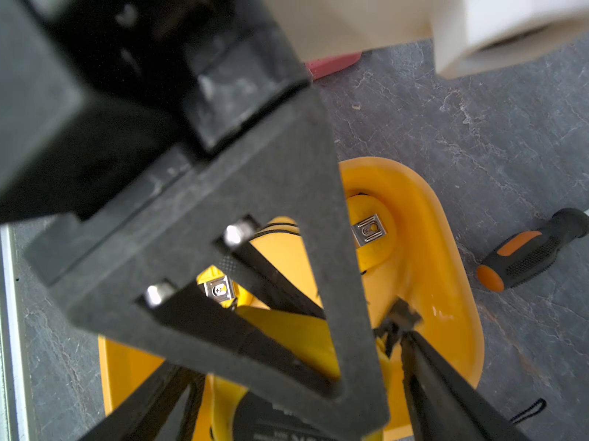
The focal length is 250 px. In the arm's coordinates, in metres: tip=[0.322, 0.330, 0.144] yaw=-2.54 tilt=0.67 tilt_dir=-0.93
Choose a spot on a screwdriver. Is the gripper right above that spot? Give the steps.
Screwdriver: at (526, 253)
Going straight down, the gripper lands at: (307, 304)
Gap right in the picture ≈ 0.173 m
Gap up in the picture ≈ 0.043 m
Picture right, in the arm's axes = (cos(yaw), sin(yaw)) = (cos(-2.54), sin(-2.54)) = (-0.824, -0.566)
Picture up, in the arm's axes = (-sin(yaw), cos(yaw)) = (0.566, -0.824)
Move = gap right × picture right + gap up × picture up = 0.173 × (-0.824, -0.566) + 0.043 × (0.566, -0.824) = (-0.118, -0.133) m
Goal = tip + move = (0.322, 0.330) + (-0.118, -0.133) = (0.204, 0.197) m
Distance to move = √((-0.118)² + (-0.133)²) = 0.178 m
Lined up (within 0.02 m)? 0.178 ≥ 0.02, so no
